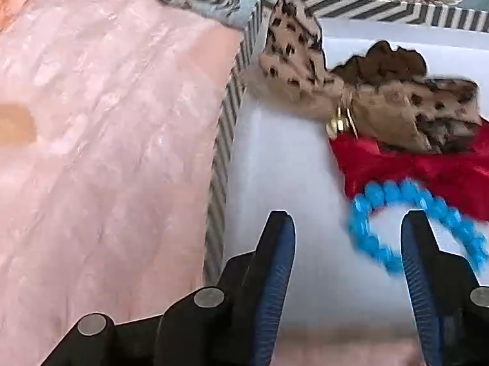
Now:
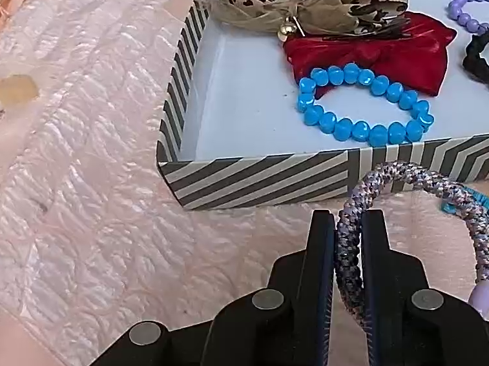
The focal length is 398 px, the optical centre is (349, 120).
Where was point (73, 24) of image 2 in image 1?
[80, 48]
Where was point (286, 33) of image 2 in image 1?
[337, 129]
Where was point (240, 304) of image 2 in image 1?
on the gripper
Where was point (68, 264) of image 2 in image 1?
out of view
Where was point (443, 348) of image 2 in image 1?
on the gripper
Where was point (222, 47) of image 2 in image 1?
[257, 126]
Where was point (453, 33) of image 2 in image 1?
out of view
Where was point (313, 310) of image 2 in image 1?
on the gripper
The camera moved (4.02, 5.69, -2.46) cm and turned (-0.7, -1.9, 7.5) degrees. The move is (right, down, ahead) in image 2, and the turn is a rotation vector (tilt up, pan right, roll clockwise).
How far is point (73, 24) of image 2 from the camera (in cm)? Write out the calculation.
In image 1: (80, 48)
Lens distortion: too large to triangulate
Depth ≈ 30.1 cm
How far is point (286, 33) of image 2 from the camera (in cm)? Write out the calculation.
In image 1: (337, 129)
Lens distortion: small
Without the rotation = (337, 129) rotated by (0.7, 1.9, -7.5) degrees = (351, 125)
Disparity in y = 125 − 33 = 92 px
Pixels from centre = 125 − 120 = 5 px
Depth = (focal length × move down − pixels from centre × move ahead) / disparity = (398 × 5.69 − 5 × (-2.46)) / 92 = (2264.62 − (-12.3)) / 92 = 2276.92 / 92 = 24.7 cm
